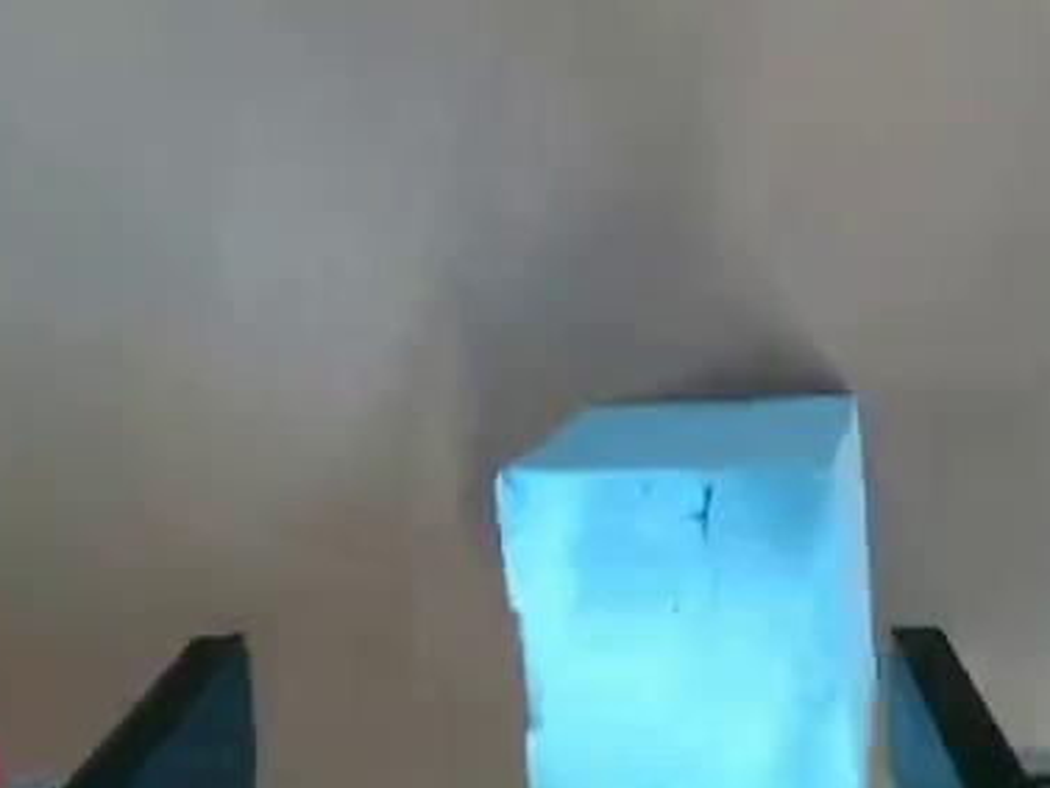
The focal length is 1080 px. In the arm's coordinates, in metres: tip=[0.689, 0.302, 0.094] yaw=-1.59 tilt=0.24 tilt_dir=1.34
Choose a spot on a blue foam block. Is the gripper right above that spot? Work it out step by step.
Blue foam block: at (692, 605)
Where the gripper would land: (630, 569)
Error right in the image: about 0.011 m
Error up in the image: about -0.006 m
Image right, in the arm's axes = (cos(yaw), sin(yaw)) = (cos(-1.59), sin(-1.59)) = (-0.019, -1.000)
Image up, in the arm's axes = (-sin(yaw), cos(yaw)) = (1.000, -0.019)
Move = error right * image right + error up * image up = 0.011 * (-0.019, -1.000) + (-0.006) * (1.000, -0.019) = (-0.006, -0.011) m
Target = tip + move = (0.689, 0.302) + (-0.006, -0.011) = (0.683, 0.291) m
Length of the move = sqrt((-0.006)^2 + (-0.011)^2) = 0.013 m
Lined up (within 0.02 m)? 0.013 < 0.02, so yes
